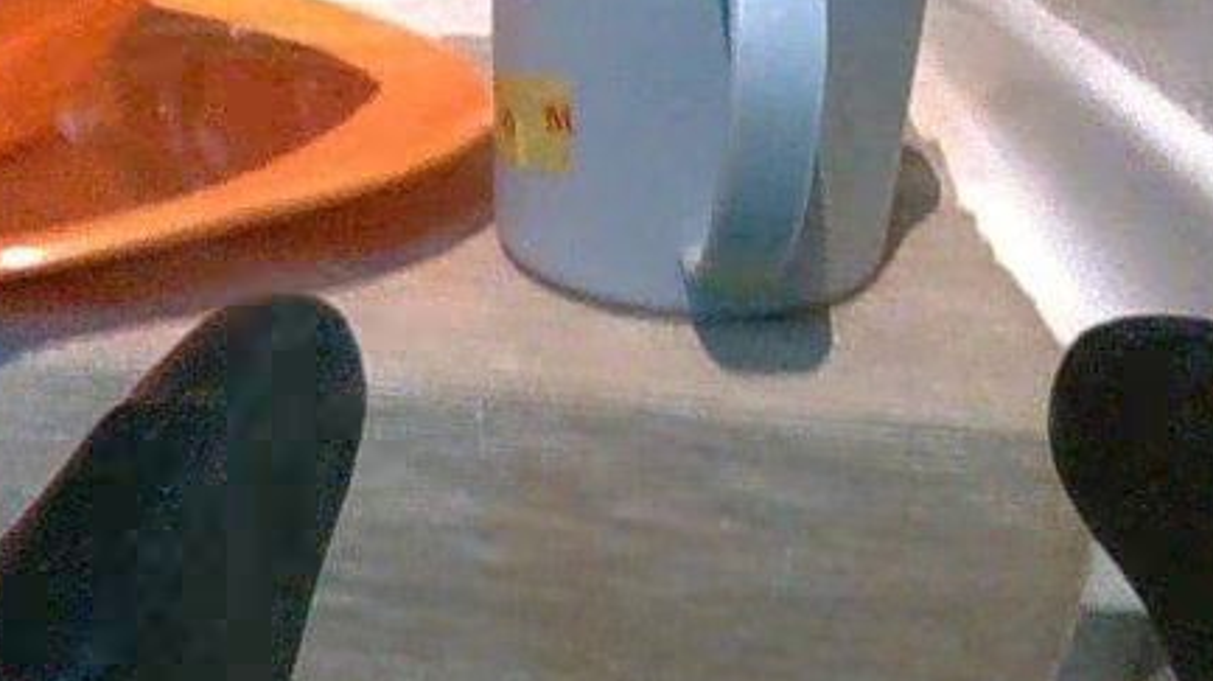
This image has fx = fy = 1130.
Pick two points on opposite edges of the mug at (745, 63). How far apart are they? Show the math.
True size ≈ 7.1 cm
Edge pixels: (495, 53), (912, 70)
Size in the image = √((912 − 495)² + (70 − 53)²) = 417 px
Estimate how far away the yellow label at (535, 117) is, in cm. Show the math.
True size ≈ 1.7 cm
Edge pixels: (535, 74), (535, 172)
Size in the image = 172 − 74 = 98 px
Depth = focal length × true size / size in the image = 1130 × 1.7 / 98 = 19.6 cm
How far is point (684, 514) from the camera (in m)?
0.181
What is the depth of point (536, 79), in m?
0.189
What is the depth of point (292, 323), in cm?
9.4
